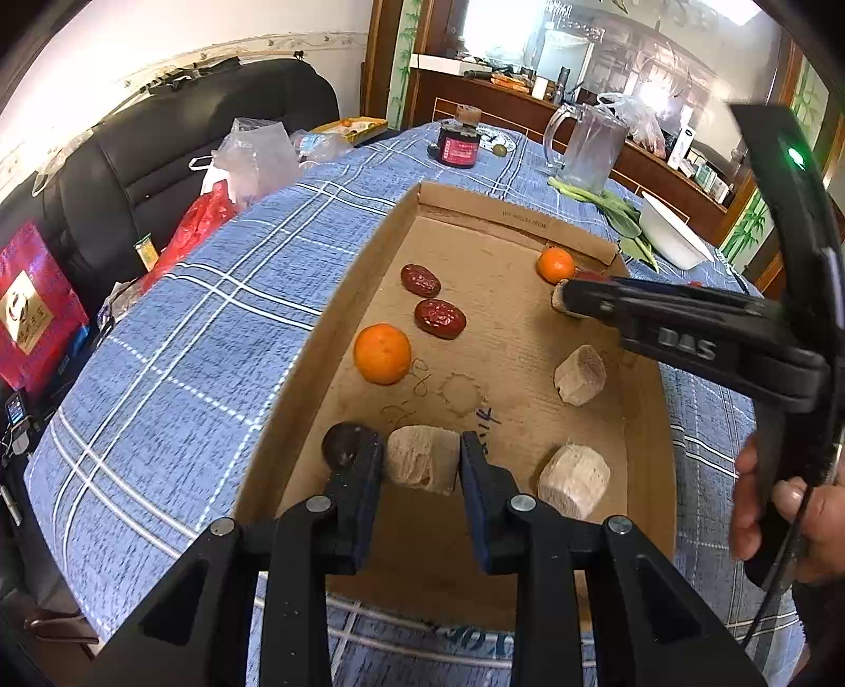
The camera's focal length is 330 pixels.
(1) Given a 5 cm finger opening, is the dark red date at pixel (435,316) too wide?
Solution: No
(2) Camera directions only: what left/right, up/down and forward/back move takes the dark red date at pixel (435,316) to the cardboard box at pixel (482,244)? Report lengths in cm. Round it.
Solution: 5 cm right, 8 cm up, 8 cm forward
